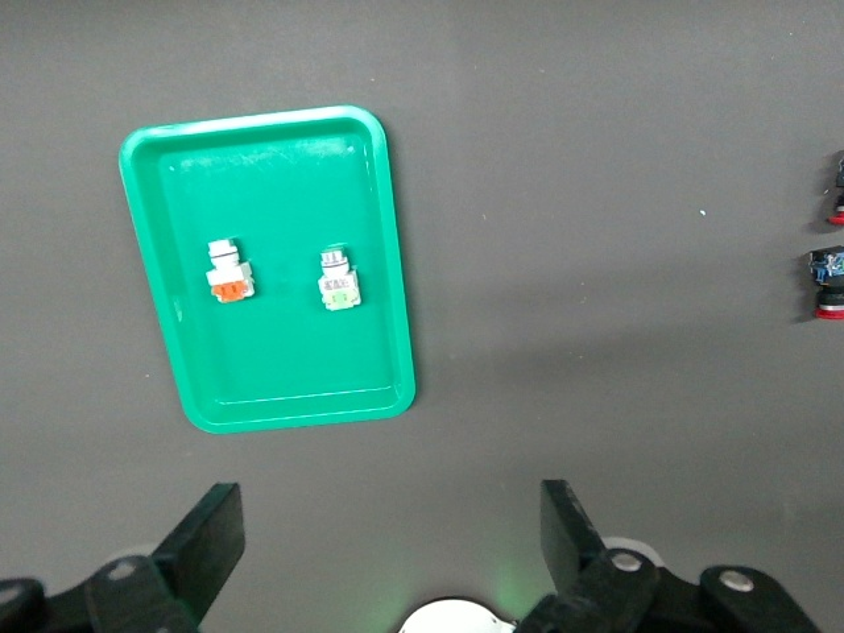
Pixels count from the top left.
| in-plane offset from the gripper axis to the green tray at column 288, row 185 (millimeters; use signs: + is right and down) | (-134, -172) |
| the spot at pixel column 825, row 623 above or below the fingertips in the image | below |
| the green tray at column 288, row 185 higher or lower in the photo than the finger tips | higher |
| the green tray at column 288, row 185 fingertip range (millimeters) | 441 |
